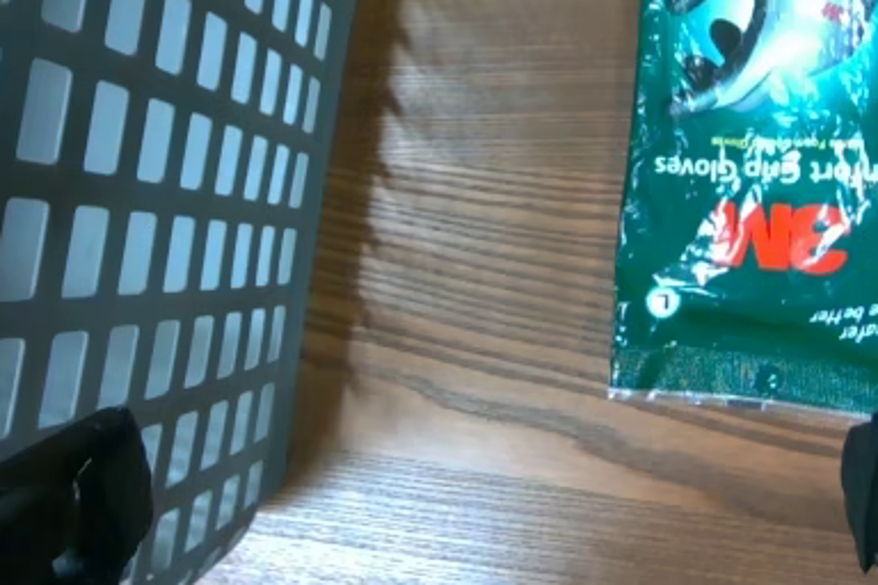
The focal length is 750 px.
> Hey, the gripper's getting a bit close to the grey basket located at (60,67) — which way should it scoot sideways to line up?
left
> Relative to the gripper, is the packet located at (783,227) positioned on the left or the right in this image?
right
> Toward the grey basket located at (60,67): does the packet go closer to the camera or farther from the camera?
closer
> Which direction in the image, down or up, should the packet be moved toward the grey basket located at (60,67)?
up
